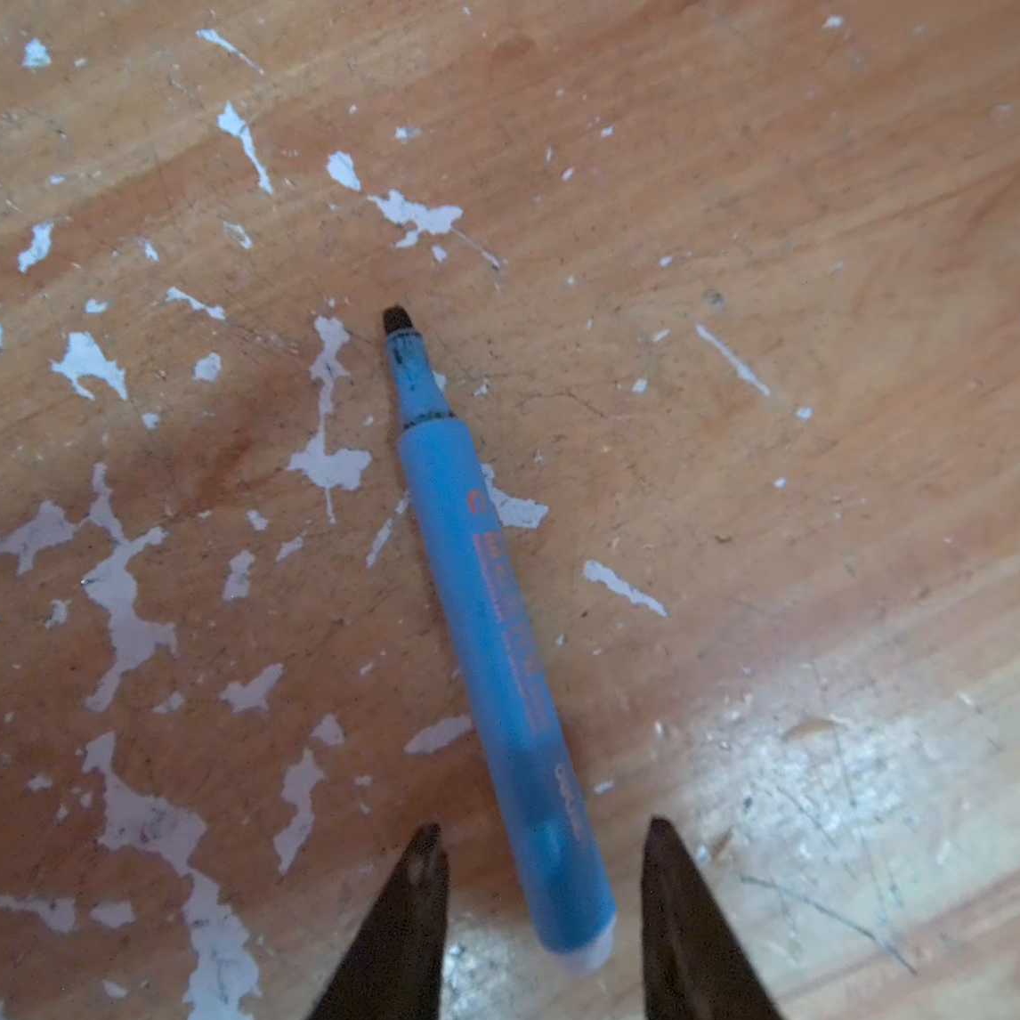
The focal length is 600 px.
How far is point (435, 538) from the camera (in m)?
0.115
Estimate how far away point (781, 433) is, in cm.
12.6
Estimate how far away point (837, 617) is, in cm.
12.3
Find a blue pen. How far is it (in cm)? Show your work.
Pixel: (485, 628)
Opposite edges: (453, 650), (531, 626)
Size in the image = sqrt((531 - 453)**2 + (650 - 626)**2) = 82 px
Physical size ~ 1.5 cm
Depth = focal length * physical size / size in the image = 600 * 1.5 / 82 = 11.0 cm
